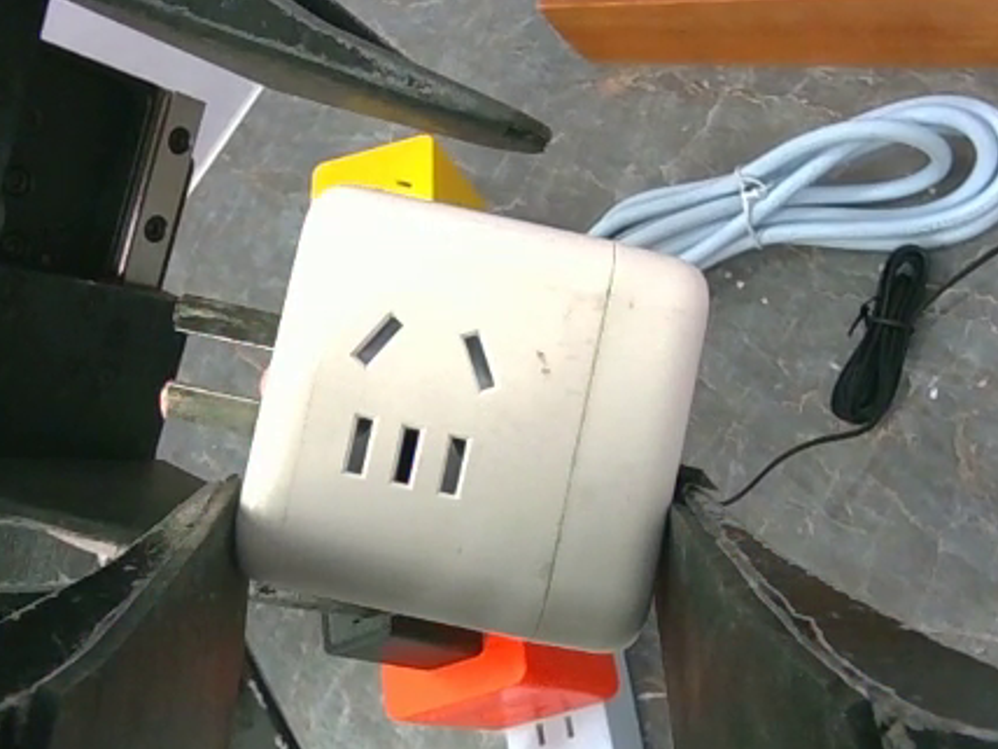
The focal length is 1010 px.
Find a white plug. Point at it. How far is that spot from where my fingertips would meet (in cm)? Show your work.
Where the fingertips would meet: pixel (455, 502), depth: about 15.0 cm
White plug: pixel (481, 379), depth: about 13.4 cm
Ahead = object depth - fingertip depth = 13.4 - 15.0 = -1.6 cm
Right of the fingertips: about 0.4 cm
Down from the fingertips: about -1.8 cm
Total distance = sqrt(ahead^2 + right^2 + down^2) = sqrt((-1.6)^2 + 0.4^2 + (-1.8)^2) = 2.4 cm
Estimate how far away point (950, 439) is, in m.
0.337
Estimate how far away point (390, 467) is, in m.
0.133
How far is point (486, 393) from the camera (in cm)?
13.4
